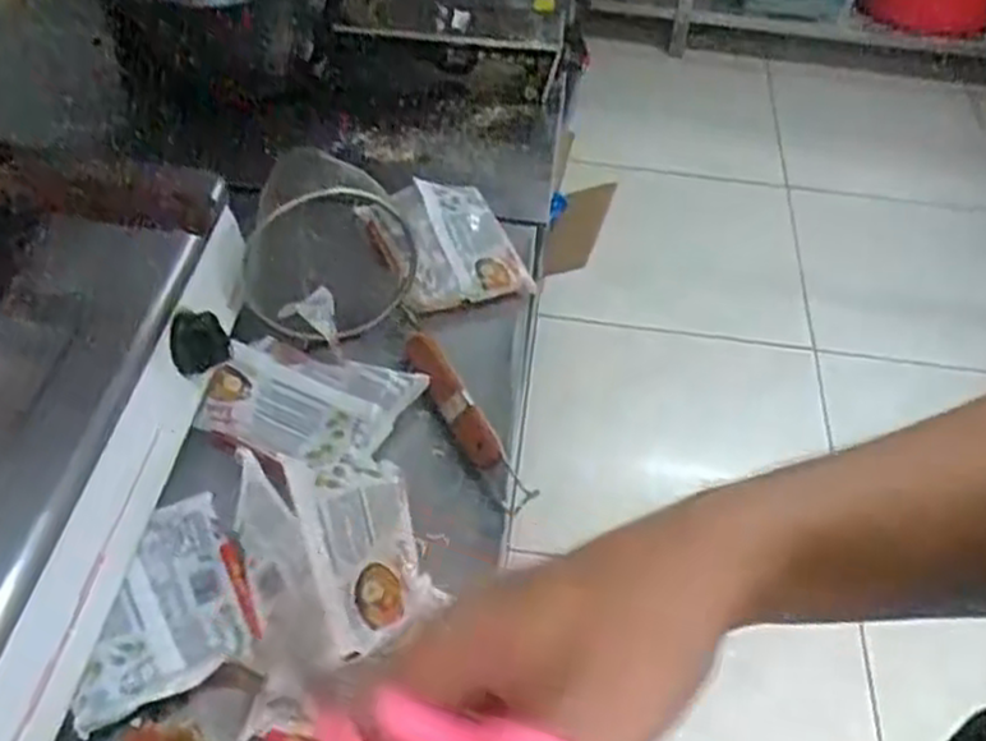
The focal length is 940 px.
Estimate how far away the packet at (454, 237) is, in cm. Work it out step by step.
Edges: (415, 177), (440, 311)
Physical size ≈ 12.0 cm
Size in pixels = √((440 − 415)² + (311 − 177)²) = 136 px
Depth = focal length × physical size ÷ size in pixels = 940 × 12.0 ÷ 136 = 82.9 cm
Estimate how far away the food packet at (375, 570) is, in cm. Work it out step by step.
Edges: (287, 457), (360, 657)
Physical size ≈ 12.8 cm
Size in pixels = √((360 − 287)² + (657 − 457)²) = 213 px
Depth = focal length × physical size ÷ size in pixels = 940 × 12.8 ÷ 213 = 56.5 cm
